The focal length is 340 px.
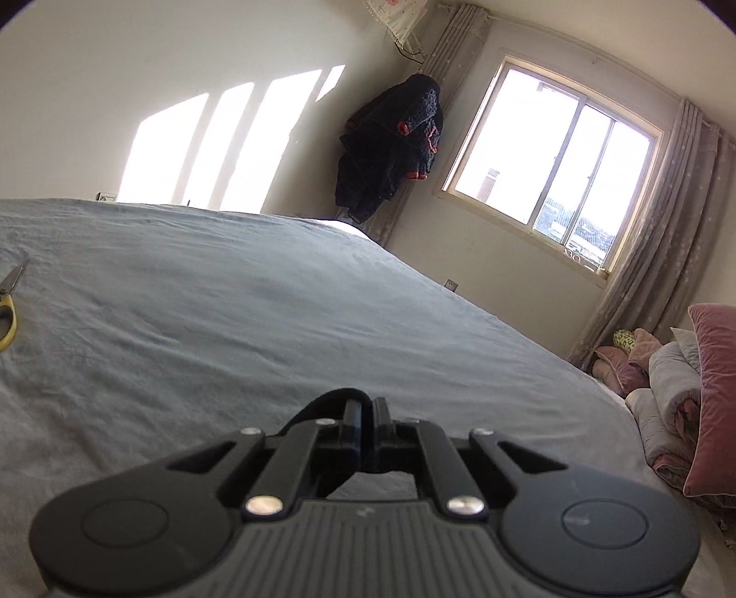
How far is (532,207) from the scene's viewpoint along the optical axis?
2153mm

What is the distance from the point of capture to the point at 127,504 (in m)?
0.050

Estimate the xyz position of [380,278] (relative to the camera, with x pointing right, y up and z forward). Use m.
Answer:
(0.046, 0.142, 1.054)

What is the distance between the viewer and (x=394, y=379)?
1.709 ft

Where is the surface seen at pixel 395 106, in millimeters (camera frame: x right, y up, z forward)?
(198, 1433, 1931)

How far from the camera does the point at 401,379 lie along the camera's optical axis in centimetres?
53.1

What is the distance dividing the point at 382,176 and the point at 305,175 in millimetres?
492

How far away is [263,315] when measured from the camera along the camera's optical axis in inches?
20.58

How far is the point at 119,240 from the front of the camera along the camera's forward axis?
1.643ft

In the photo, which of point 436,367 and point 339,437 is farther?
point 436,367

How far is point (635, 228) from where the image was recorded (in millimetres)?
1685

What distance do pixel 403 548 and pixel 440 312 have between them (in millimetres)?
990

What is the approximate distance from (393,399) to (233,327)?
0.791ft

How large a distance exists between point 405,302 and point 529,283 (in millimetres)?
1590

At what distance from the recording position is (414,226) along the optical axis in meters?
2.439

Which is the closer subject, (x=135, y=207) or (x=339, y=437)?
(x=339, y=437)

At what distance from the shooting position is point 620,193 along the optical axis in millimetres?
1853

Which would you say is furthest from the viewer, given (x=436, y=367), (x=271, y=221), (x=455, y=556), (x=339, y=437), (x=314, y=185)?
(x=314, y=185)

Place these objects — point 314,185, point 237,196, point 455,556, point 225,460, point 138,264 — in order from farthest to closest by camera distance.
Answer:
point 314,185, point 237,196, point 138,264, point 225,460, point 455,556

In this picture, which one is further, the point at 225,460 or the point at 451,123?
the point at 451,123

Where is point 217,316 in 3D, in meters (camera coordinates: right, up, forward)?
(-0.209, 0.012, 0.457)

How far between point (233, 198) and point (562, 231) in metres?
2.172

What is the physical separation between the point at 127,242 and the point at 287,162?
1564 millimetres
